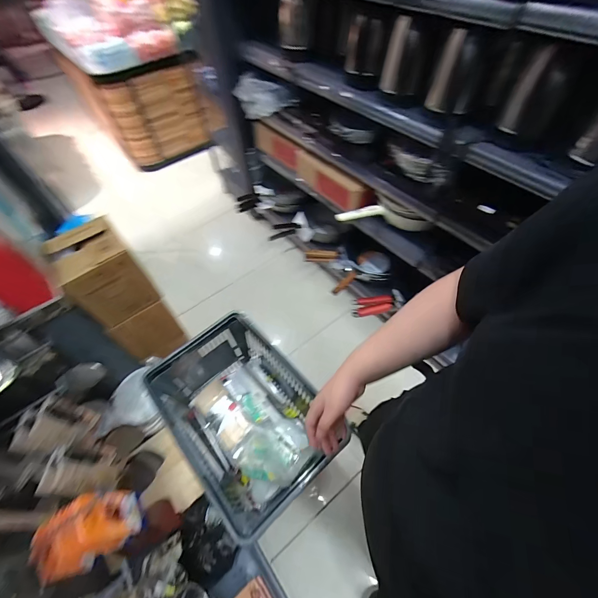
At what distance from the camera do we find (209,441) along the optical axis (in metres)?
0.856

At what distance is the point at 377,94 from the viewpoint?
0.977 m

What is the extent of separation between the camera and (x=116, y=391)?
46.75 inches

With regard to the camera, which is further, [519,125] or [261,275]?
[261,275]

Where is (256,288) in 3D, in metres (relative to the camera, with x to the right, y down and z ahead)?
(-0.284, -0.073, 2.048)

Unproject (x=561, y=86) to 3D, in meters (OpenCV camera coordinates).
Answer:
(0.556, -0.449, 0.648)

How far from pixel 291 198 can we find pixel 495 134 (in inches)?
48.08

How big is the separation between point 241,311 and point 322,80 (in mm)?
1360

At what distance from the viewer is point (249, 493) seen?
80.2 centimetres

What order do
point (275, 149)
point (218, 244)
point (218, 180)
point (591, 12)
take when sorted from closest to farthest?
1. point (591, 12)
2. point (275, 149)
3. point (218, 244)
4. point (218, 180)

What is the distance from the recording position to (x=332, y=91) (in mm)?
1124

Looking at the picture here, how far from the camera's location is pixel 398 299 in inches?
56.14

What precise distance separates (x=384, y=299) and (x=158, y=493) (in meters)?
1.163

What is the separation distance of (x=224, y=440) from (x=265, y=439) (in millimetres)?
146

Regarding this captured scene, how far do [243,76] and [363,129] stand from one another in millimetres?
677

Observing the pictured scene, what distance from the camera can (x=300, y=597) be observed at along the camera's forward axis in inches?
42.60

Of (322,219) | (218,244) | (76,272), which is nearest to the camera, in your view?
(76,272)

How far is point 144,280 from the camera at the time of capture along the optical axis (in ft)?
3.457

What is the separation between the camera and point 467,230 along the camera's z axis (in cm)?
97.8

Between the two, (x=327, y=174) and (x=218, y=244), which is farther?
(x=218, y=244)

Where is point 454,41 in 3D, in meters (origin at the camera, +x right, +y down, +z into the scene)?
(0.390, -0.646, 0.770)

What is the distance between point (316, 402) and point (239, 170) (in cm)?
191.7
